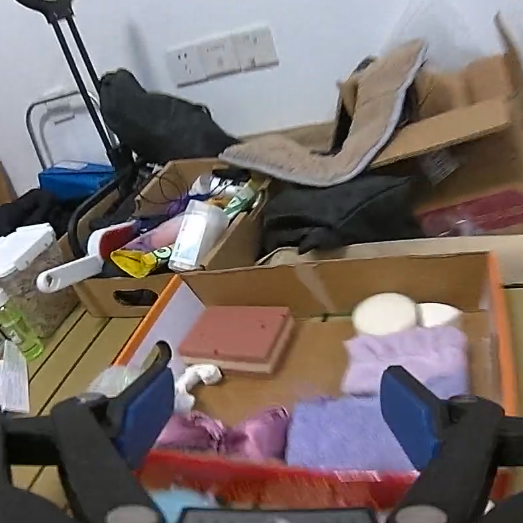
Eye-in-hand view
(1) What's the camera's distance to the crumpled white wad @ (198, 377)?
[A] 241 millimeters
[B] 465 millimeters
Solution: [B]
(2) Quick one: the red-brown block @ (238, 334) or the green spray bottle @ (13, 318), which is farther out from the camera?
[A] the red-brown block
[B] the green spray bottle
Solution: [B]
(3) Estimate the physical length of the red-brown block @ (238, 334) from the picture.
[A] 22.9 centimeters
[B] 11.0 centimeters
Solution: [B]
